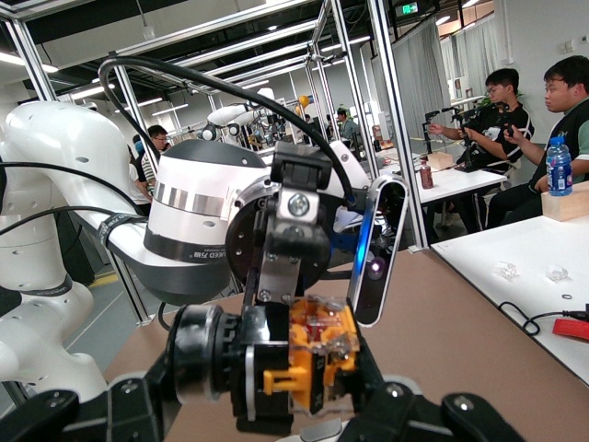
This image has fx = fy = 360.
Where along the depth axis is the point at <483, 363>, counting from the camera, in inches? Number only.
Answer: 30.3
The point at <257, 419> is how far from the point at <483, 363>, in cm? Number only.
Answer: 80.5
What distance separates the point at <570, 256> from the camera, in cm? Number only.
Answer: 106.5
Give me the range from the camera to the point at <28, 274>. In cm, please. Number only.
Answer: 61.2
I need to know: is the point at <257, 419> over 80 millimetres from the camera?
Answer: yep
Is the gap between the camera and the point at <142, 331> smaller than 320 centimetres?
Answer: yep
